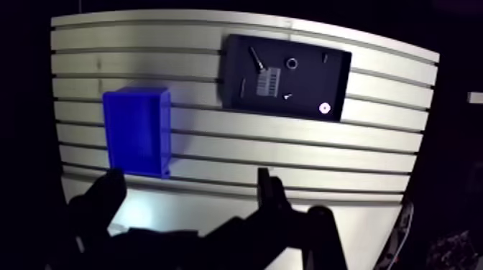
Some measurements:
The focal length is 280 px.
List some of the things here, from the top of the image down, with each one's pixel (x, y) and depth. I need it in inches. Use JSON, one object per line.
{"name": "black tray", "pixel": [313, 80], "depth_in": 18.3}
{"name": "blue plastic bin", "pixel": [137, 120], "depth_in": 19.5}

